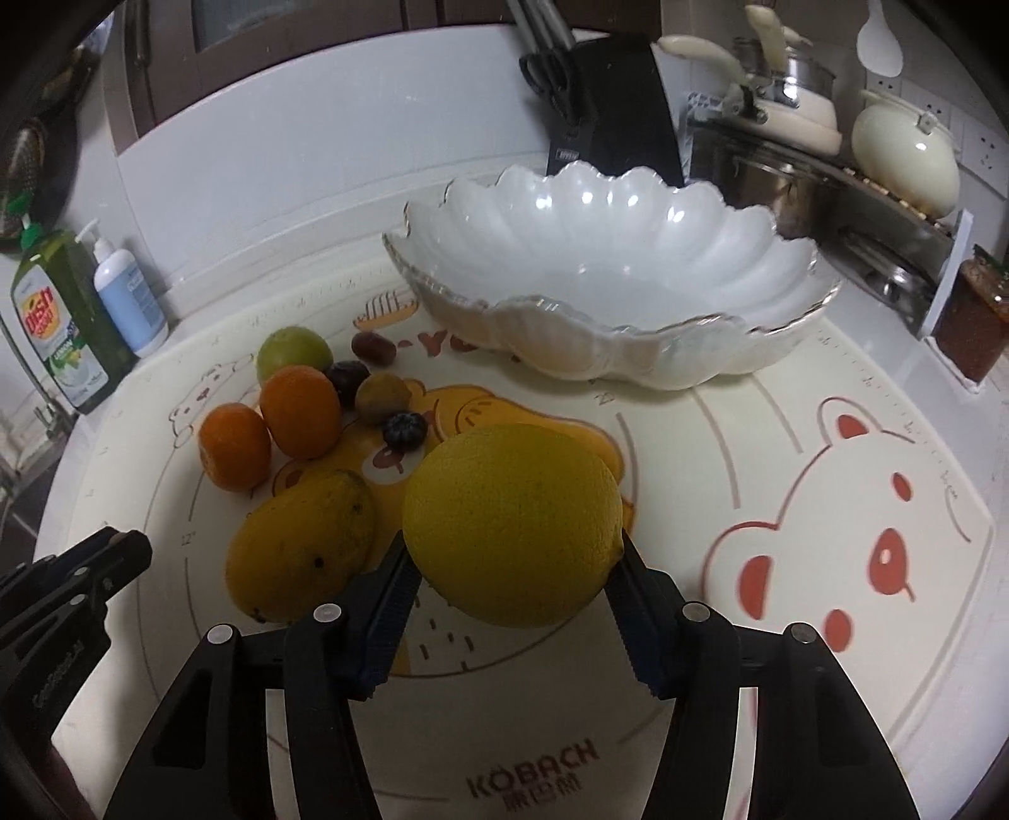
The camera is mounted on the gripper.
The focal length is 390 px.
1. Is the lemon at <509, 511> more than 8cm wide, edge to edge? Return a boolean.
False
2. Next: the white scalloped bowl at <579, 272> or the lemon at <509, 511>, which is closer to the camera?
The lemon
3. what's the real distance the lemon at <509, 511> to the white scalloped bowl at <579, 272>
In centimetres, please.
About 25.4cm
